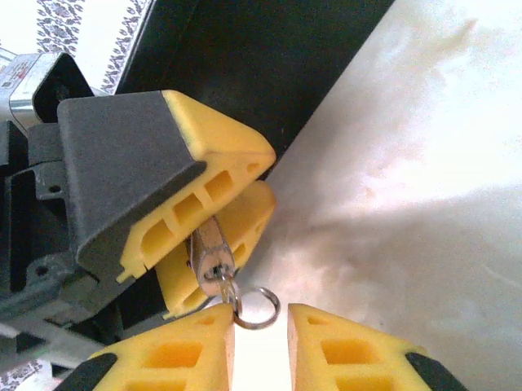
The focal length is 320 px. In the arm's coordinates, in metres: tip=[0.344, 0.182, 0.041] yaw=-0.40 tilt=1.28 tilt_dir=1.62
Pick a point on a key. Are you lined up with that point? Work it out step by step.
Key: at (217, 275)
Where the gripper would land if lowered straight down: (339, 332)
Error right in the picture ≈ -0.013 m
Error up in the picture ≈ 0.015 m
Picture right, in the arm's axes = (cos(yaw), sin(yaw)) = (cos(-0.40), sin(-0.40)) = (0.921, -0.389)
Picture up, in the arm's axes = (-sin(yaw), cos(yaw)) = (0.389, 0.921)
Move = error right · picture right + error up · picture up = -0.013 · (0.921, -0.389) + 0.015 · (0.389, 0.921) = (-0.006, 0.019) m
Target = tip + move = (0.344, 0.182) + (-0.006, 0.019) = (0.338, 0.201) m
Distance to move = √((-0.006)² + 0.019²) = 0.01992 m
Lined up (within 0.02 m)? 0.01992 < 0.02, so yes
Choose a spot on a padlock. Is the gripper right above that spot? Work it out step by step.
Padlock: at (204, 240)
Where the gripper would land if lowered straight down: (339, 332)
Error right in the picture ≈ -0.004 m
Error up in the picture ≈ 0.022 m
Picture right, in the arm's axes = (cos(yaw), sin(yaw)) = (cos(-0.40), sin(-0.40)) = (0.921, -0.389)
Picture up, in the arm's axes = (-sin(yaw), cos(yaw)) = (0.389, 0.921)
Move = error right · picture right + error up · picture up = -0.004 · (0.921, -0.389) + 0.022 · (0.389, 0.921) = (0.005, 0.022) m
Target = tip + move = (0.344, 0.182) + (0.005, 0.022) = (0.349, 0.204) m
Distance to move = √(0.005² + 0.022²) = 0.023 m
Lined up (within 0.02 m)? 0.023 ≥ 0.02, so no
